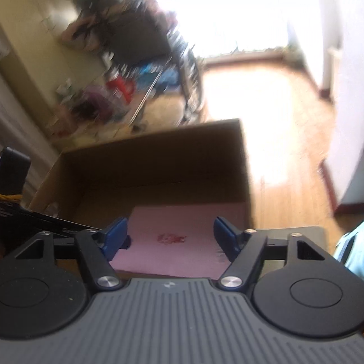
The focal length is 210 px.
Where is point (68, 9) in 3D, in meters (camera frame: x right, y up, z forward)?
(-0.858, 1.320, 1.007)

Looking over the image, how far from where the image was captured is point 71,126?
3.125ft

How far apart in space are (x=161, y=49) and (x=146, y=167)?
118.2 cm

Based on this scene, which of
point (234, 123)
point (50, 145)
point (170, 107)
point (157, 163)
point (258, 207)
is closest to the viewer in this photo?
point (234, 123)

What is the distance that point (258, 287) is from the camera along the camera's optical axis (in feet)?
0.181

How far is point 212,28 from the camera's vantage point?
1.843 metres

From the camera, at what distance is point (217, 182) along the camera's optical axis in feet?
1.202

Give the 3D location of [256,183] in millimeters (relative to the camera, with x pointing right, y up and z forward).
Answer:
(391, -12, 1049)

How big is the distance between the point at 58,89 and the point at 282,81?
1.858m

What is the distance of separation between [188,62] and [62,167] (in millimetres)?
1332

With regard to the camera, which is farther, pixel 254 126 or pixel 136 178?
pixel 254 126

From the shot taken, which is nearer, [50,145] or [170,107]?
[50,145]

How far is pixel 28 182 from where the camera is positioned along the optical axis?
1.005 meters

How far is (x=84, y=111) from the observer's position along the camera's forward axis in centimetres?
95.9

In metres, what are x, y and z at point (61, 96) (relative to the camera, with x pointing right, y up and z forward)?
(-0.798, 0.569, 1.145)

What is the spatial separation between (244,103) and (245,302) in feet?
5.712

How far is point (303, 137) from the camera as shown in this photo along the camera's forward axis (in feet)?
3.756

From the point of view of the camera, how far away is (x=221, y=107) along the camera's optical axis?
5.404ft

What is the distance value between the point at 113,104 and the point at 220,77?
5.257ft

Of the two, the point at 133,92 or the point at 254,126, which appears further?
the point at 254,126

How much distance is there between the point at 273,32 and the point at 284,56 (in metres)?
0.372

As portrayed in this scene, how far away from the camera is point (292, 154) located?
1.092m

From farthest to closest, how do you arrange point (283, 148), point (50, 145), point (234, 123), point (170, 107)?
point (170, 107), point (50, 145), point (283, 148), point (234, 123)
